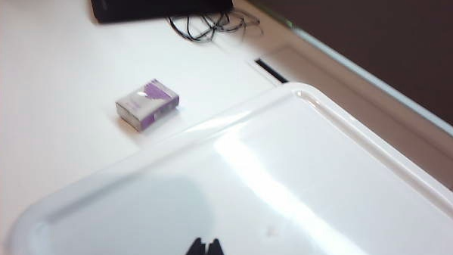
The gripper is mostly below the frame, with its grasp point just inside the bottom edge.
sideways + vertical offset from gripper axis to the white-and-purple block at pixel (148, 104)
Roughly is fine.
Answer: Move 5 inches left and 6 inches down.
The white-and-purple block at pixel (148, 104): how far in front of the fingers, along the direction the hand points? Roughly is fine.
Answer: That'd be 14 inches.
